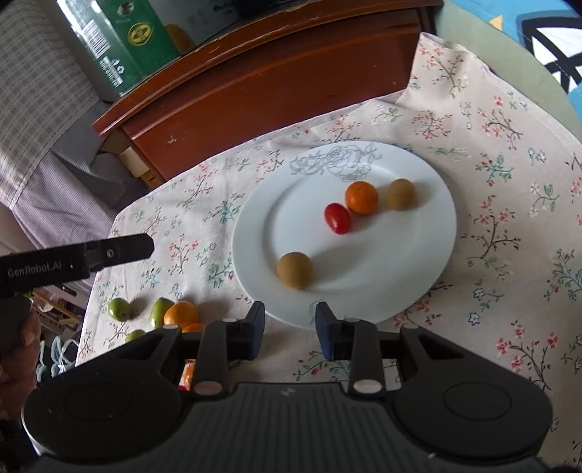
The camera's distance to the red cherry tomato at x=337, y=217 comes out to 22.0 centimeters.
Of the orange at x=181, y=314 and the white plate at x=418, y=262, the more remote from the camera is the orange.
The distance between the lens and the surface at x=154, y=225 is 36.6 centimeters.
